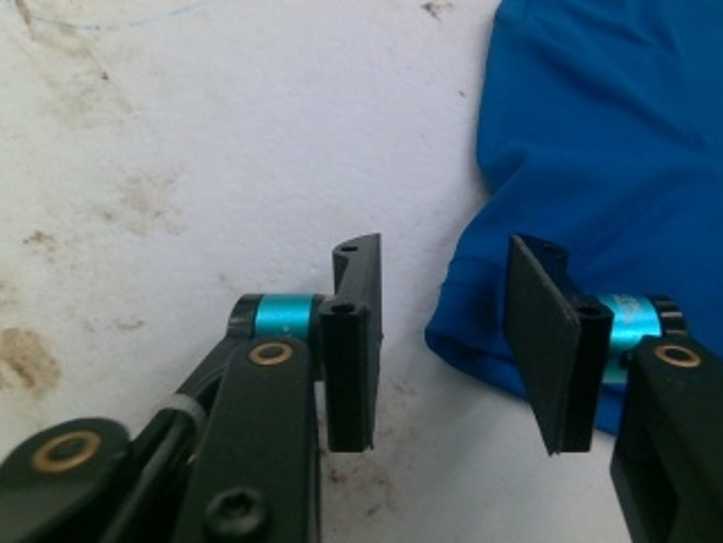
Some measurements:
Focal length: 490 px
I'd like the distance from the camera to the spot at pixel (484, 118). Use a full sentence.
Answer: From the lens, the spot at pixel (484, 118) is about 6.1 inches away.
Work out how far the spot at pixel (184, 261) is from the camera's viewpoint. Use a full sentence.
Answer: The depth of the spot at pixel (184, 261) is 4.7 inches.
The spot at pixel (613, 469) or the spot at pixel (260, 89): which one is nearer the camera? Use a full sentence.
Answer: Comparing how far the spot at pixel (613, 469) and the spot at pixel (260, 89) are from the camera, the nearer is the spot at pixel (613, 469).
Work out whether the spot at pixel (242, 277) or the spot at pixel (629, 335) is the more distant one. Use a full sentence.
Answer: Checking the spot at pixel (242, 277) against the spot at pixel (629, 335), the farther from the camera turns out to be the spot at pixel (242, 277).
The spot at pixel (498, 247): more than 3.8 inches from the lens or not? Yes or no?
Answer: Yes
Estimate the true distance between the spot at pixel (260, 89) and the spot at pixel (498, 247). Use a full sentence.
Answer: The real-world distance between the spot at pixel (260, 89) and the spot at pixel (498, 247) is approximately 3.3 inches.
